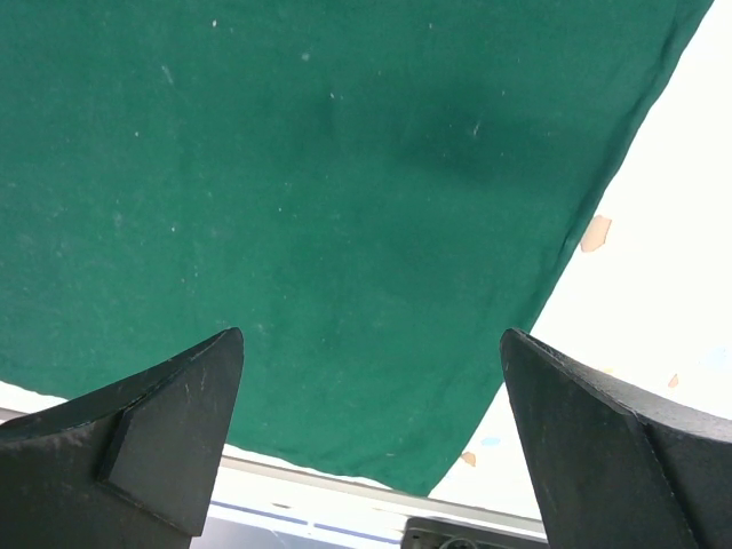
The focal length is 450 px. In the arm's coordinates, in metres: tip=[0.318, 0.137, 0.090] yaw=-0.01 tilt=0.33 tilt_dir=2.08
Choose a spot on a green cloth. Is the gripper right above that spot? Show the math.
Green cloth: at (364, 182)
Where the gripper would land: (399, 231)
Offset right in the picture ≈ -0.016 m
Offset up in the picture ≈ 0.024 m
Picture right, in the arm's axes = (cos(yaw), sin(yaw)) = (cos(-0.01), sin(-0.01)) = (1.000, -0.010)
Picture up, in the arm's axes = (-sin(yaw), cos(yaw)) = (0.010, 1.000)
Move = offset right × picture right + offset up × picture up = -0.016 × (1.000, -0.010) + 0.024 × (0.010, 1.000) = (-0.016, 0.024) m
New position = tip + move = (0.318, 0.137) + (-0.016, 0.024) = (0.302, 0.161) m
Distance to move = √((-0.016)² + 0.024²) = 0.029 m
Lined up (within 0.02 m)? 0.029 ≥ 0.02, so no
